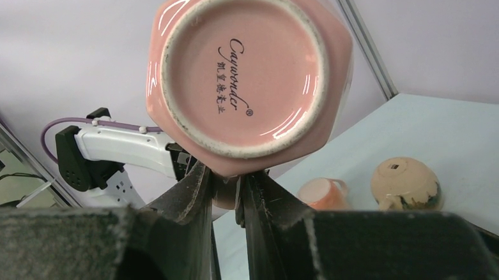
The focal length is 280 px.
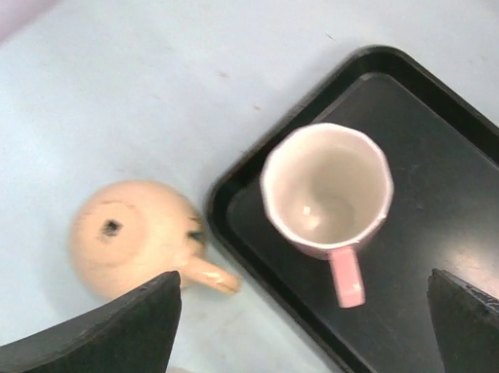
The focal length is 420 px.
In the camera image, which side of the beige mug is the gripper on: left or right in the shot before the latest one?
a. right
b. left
b.

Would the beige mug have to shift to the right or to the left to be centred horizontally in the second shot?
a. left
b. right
b.

